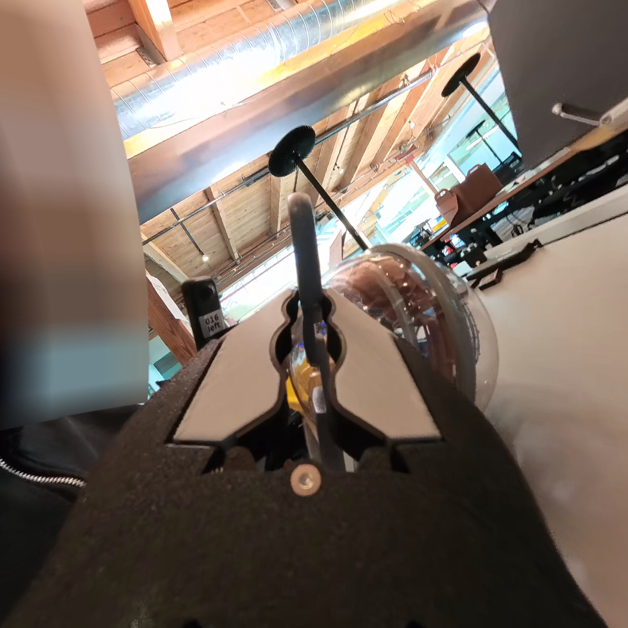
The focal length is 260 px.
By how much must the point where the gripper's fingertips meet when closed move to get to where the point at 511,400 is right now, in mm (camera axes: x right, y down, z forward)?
(181, 94, 88)

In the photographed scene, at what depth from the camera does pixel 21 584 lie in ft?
0.490

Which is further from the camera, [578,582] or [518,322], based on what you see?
[518,322]

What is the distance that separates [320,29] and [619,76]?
267.6 cm

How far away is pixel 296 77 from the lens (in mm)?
2565

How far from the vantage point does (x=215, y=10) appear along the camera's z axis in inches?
88.43

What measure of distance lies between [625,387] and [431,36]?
4.420m

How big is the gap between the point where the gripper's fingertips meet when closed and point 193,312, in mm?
252

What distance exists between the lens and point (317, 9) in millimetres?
2024

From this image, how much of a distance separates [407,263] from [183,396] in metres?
0.171

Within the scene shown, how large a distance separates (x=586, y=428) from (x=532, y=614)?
0.683 feet

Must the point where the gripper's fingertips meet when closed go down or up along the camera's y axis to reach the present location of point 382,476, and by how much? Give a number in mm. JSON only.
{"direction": "down", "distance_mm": 47}

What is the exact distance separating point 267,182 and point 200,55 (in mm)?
3188

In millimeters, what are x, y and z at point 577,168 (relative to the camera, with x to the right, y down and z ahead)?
(1412, -777, 1411)

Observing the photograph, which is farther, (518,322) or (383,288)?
(518,322)

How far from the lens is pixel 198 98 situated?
191.5cm

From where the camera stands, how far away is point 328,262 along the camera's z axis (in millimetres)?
1915

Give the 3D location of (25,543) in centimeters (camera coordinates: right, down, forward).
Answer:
(-17.4, 13.9, 15.9)

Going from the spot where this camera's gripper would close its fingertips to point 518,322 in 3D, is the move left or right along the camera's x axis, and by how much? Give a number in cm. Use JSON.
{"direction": "right", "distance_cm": 27.1}

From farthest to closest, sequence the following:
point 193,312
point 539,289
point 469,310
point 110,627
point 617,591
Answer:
1. point 539,289
2. point 193,312
3. point 469,310
4. point 617,591
5. point 110,627

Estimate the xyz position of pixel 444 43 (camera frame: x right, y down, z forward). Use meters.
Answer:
(1.560, -3.242, 3.153)

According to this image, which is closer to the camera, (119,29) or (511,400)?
(511,400)

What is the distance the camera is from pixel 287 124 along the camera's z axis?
261.8cm

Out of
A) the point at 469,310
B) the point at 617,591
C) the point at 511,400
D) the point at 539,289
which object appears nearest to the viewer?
the point at 617,591

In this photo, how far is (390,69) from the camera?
2.937m

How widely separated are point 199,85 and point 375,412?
2.550m

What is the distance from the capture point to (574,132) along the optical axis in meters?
0.374
